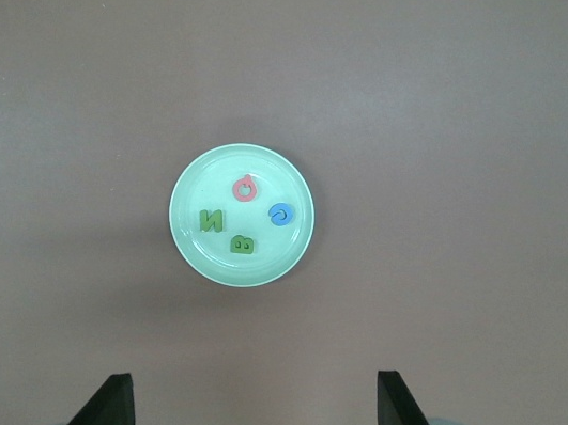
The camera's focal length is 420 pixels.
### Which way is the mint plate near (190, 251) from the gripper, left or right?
left

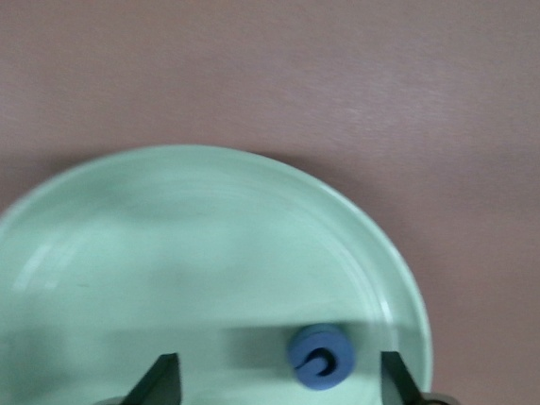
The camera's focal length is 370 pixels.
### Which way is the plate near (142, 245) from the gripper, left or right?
left

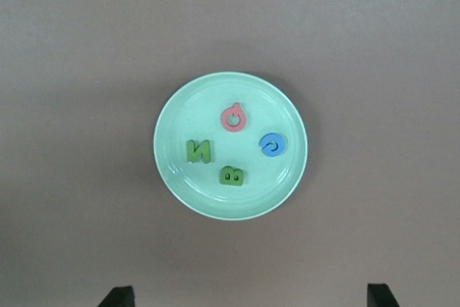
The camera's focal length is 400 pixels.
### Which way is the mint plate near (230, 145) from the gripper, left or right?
left

